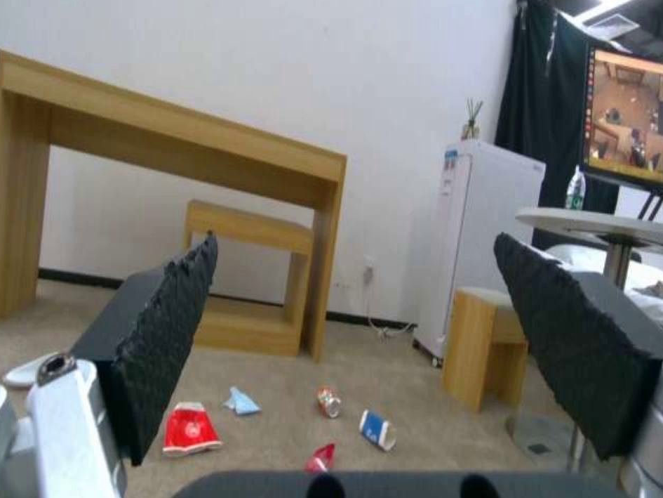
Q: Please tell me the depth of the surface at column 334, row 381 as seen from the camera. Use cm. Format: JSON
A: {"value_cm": 151.8}
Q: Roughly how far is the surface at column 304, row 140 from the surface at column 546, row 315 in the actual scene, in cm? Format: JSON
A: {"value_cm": 214.5}
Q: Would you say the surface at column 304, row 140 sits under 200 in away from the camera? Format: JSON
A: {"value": true}
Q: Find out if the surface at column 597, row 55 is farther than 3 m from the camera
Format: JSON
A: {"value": false}
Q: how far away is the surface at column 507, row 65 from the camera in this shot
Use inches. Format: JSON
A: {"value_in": 102.4}
